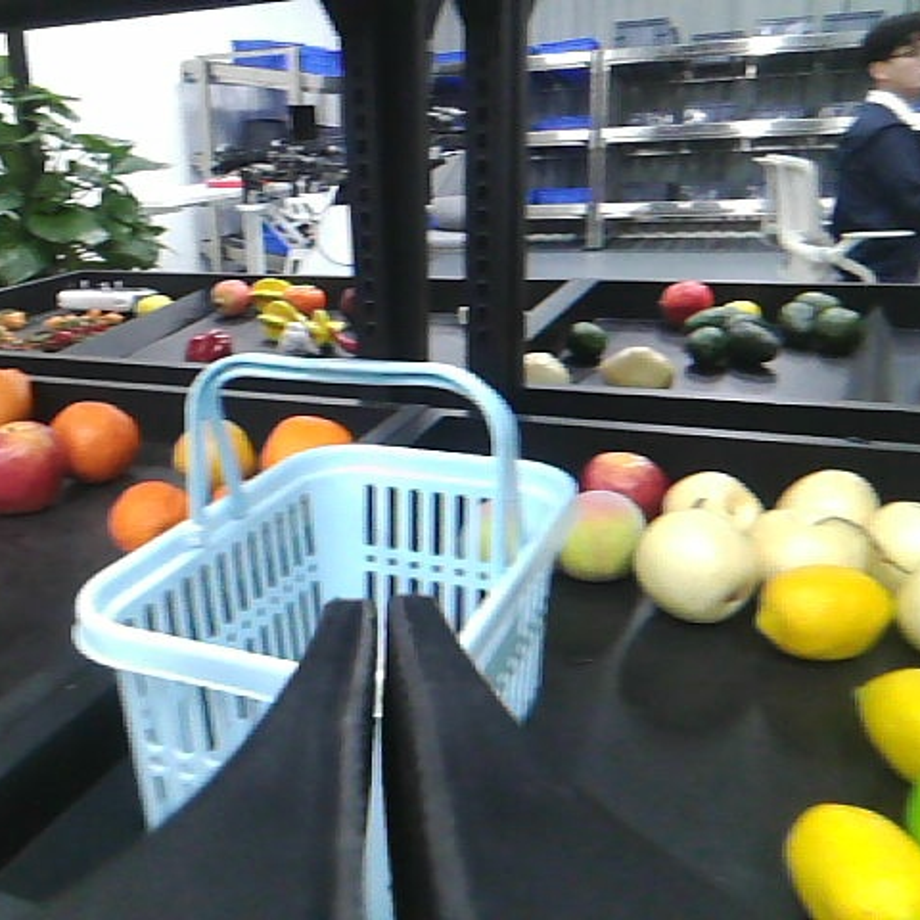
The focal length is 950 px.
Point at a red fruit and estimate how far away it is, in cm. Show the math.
Location: (681, 298)
Opposite edges: (663, 312), (706, 286)
Apparent span = sqrt((706 - 663)^2 + (312 - 286)^2) = 50 px
Real span ≈ 8.1 cm
Distance = focal length * real span / apparent span = 950 * 8.1 / 50 = 153.9 cm
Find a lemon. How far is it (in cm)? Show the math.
Location: (819, 612)
Opposite edges: (817, 660), (831, 565)
Apparent span = sqrt((831 - 817)^2 + (660 - 565)^2) = 96 px
Real span ≈ 6.5 cm
Distance = focal length * real span / apparent span = 950 * 6.5 / 96 = 64.3 cm
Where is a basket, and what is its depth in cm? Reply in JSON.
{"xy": [206, 614], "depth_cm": 55.0}
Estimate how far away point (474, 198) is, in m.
0.96
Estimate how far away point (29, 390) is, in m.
1.23
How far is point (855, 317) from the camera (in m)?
1.41
